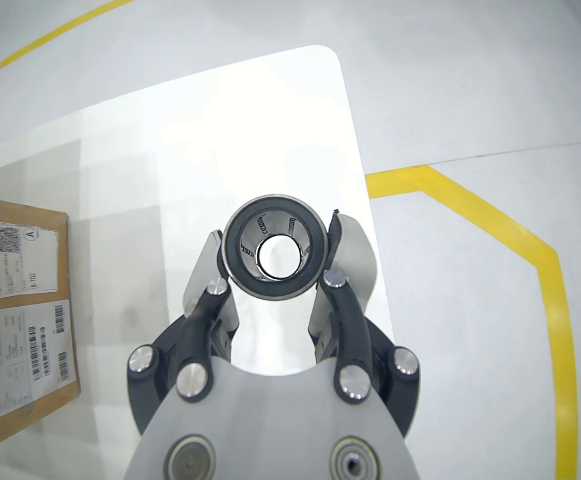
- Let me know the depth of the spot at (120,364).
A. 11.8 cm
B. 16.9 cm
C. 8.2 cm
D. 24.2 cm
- D
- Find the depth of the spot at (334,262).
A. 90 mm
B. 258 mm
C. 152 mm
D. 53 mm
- A
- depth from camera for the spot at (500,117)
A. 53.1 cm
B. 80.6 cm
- B
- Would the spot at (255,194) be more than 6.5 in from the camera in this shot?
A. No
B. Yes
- B
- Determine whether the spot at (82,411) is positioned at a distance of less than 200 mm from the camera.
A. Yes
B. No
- B
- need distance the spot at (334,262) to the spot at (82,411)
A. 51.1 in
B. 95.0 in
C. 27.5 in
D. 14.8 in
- D
